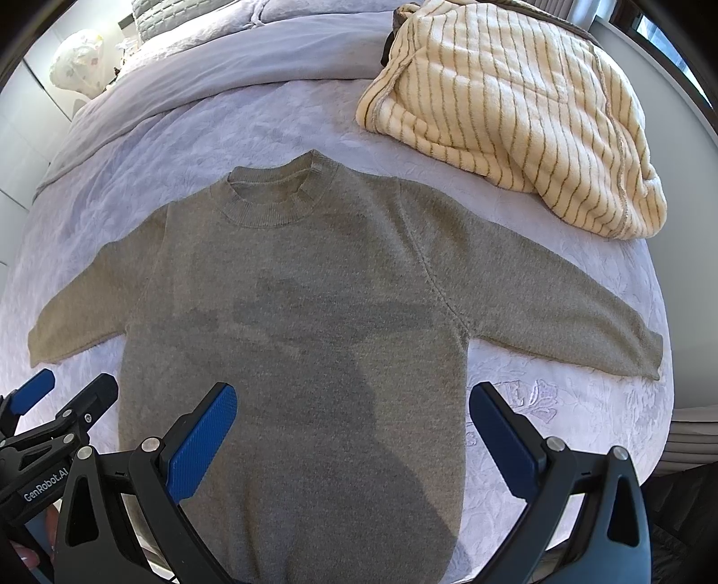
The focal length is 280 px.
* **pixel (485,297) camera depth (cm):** 27.4
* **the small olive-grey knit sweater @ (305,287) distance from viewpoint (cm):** 27.6
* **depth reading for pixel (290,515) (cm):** 19.6
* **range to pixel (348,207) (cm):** 29.8
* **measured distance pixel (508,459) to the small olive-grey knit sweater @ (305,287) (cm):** 23.8
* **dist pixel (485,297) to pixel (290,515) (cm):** 29.5
